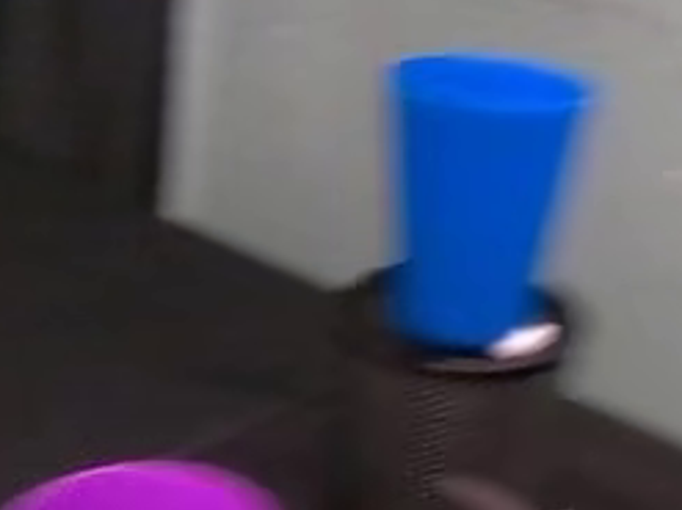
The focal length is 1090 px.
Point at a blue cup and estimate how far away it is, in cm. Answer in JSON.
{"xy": [484, 119], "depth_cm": 30.9}
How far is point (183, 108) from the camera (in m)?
1.081
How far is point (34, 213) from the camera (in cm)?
67.7
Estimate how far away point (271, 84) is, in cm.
102.1
